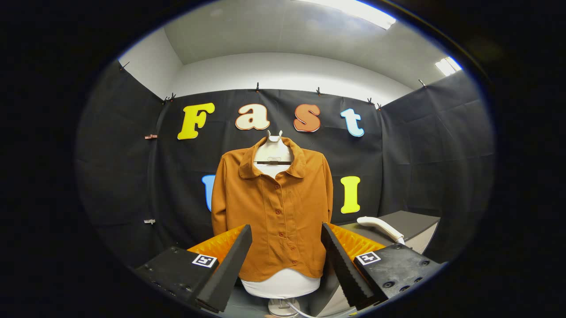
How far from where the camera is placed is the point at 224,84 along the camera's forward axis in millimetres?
988

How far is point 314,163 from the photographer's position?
0.531 meters

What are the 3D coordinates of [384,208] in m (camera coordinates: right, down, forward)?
(0.869, 0.441, 1.017)

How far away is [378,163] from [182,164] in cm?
151.4

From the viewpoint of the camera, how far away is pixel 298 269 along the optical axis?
15.28 inches

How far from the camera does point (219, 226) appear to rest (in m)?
0.414

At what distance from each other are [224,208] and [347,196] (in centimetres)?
87.7

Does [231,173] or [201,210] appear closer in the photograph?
[231,173]

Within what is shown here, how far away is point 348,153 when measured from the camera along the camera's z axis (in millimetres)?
1034

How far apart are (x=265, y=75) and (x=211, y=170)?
1057 millimetres

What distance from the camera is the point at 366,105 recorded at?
3.820ft

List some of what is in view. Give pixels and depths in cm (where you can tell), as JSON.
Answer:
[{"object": "orange shirt", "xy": [277, 211], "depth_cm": 46.2}, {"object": "mannequin", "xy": [283, 282]}]

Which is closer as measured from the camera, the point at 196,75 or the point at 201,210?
the point at 201,210

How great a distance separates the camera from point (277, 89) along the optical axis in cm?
101.1

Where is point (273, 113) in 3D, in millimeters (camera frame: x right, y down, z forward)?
(-92, -421, 967)

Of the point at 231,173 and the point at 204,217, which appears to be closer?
the point at 231,173

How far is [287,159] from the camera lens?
52.4 centimetres

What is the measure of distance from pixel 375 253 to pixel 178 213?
1.081m
